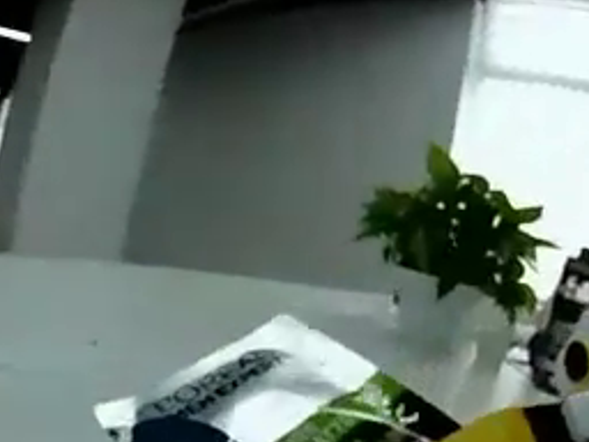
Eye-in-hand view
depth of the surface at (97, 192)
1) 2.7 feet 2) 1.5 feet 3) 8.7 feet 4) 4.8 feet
3)
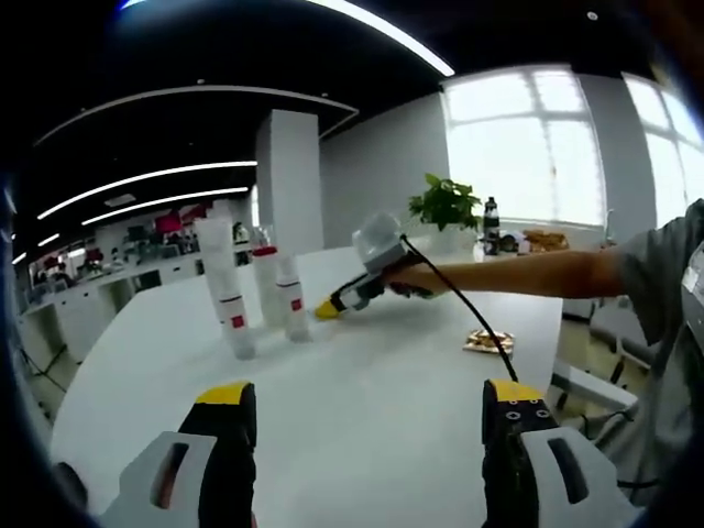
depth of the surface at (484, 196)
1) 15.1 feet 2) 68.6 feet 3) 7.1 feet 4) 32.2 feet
3)
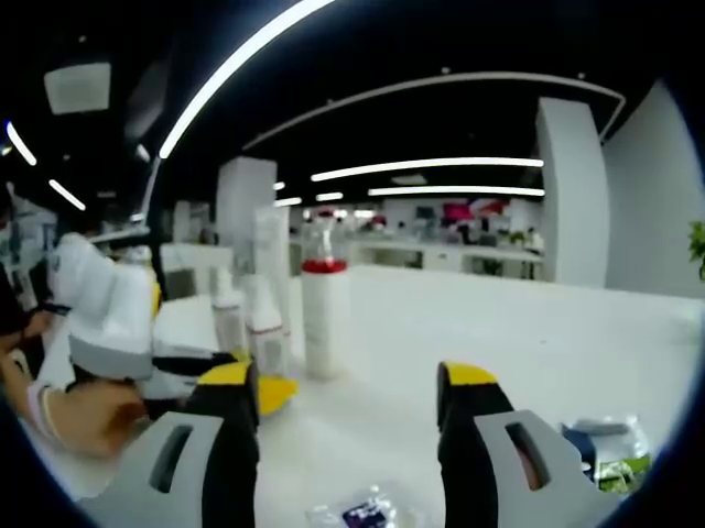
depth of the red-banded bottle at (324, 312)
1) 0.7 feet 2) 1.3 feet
1)
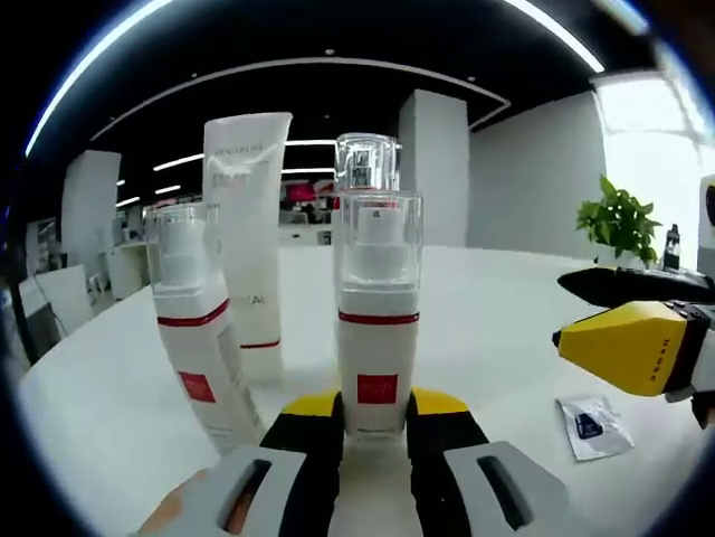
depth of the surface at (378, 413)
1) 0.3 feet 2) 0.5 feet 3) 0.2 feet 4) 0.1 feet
1)
